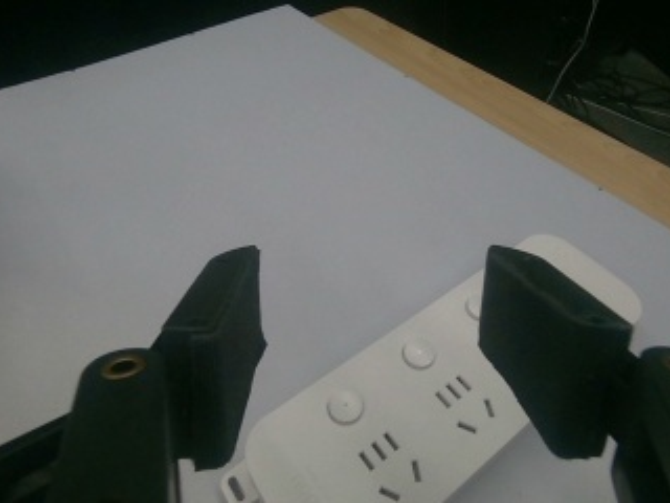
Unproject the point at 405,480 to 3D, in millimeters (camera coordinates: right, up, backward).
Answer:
(27, -87, -174)

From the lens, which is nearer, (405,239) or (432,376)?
(432,376)

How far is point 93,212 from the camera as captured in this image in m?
0.30

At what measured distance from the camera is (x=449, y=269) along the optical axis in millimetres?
283

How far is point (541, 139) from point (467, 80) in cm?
10.5

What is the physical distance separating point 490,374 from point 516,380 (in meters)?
0.12

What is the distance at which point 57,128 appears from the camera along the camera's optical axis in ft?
1.17

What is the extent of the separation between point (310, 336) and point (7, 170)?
0.26 meters

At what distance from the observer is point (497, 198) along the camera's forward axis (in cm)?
32.5

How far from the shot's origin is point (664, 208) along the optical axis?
13.70 inches

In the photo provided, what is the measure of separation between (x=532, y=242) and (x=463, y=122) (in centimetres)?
16.2

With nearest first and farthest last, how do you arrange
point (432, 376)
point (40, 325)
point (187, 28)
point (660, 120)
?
point (432, 376)
point (40, 325)
point (187, 28)
point (660, 120)

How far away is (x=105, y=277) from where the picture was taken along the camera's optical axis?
26.7 centimetres

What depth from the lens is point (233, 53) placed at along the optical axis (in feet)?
1.47

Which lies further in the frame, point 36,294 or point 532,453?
point 36,294

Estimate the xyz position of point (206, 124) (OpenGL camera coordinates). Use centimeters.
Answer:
(-10.6, 10.4, -36.9)

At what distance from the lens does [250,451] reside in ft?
0.58

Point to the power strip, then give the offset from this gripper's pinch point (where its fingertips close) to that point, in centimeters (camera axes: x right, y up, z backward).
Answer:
(423, 409), offset (3.2, -6.0, -7.9)
